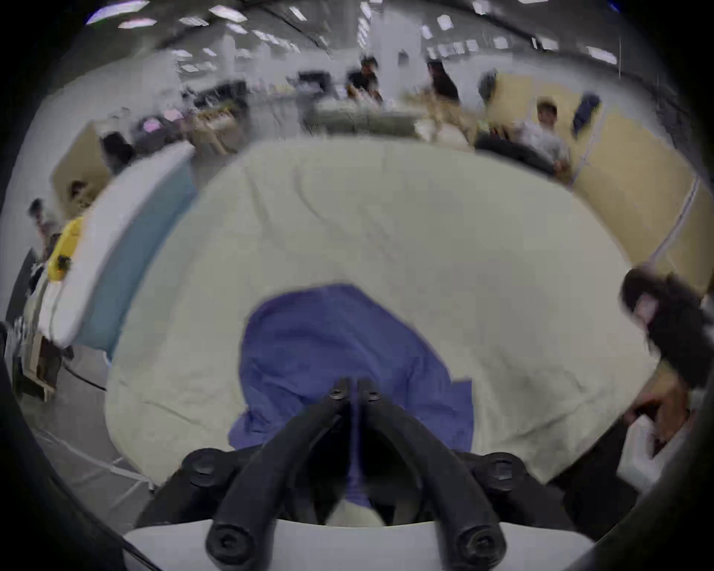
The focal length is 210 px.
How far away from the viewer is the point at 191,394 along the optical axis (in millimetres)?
207

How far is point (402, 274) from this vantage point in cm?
32.6

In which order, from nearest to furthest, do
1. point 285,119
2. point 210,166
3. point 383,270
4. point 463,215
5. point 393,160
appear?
point 383,270 < point 463,215 < point 393,160 < point 285,119 < point 210,166

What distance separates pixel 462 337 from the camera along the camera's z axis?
0.271 meters

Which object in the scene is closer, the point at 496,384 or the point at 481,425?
the point at 481,425

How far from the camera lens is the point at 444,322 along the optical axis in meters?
0.284

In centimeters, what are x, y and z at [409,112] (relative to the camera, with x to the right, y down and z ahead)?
(42.7, -143.5, 132.3)

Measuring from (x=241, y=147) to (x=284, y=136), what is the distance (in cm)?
108.9

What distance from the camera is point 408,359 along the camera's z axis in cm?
23.5

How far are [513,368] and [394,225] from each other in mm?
323

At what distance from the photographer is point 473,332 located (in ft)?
0.903

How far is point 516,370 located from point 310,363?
294 millimetres

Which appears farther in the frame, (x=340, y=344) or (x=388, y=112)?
(x=388, y=112)

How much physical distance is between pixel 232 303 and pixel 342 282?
173 millimetres

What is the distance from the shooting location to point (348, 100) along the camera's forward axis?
1300mm

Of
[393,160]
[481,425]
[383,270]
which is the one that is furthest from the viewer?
[393,160]

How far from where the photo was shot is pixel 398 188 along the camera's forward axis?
1.538 feet

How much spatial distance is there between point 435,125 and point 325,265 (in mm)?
1355

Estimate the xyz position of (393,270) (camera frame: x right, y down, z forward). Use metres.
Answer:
(0.056, -0.025, 0.329)

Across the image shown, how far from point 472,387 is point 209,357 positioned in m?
0.360

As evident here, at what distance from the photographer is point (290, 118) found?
1.294m

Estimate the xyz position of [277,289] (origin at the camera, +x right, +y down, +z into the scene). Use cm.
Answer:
(-11.9, 0.4, 30.2)

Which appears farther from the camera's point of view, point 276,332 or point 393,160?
point 393,160
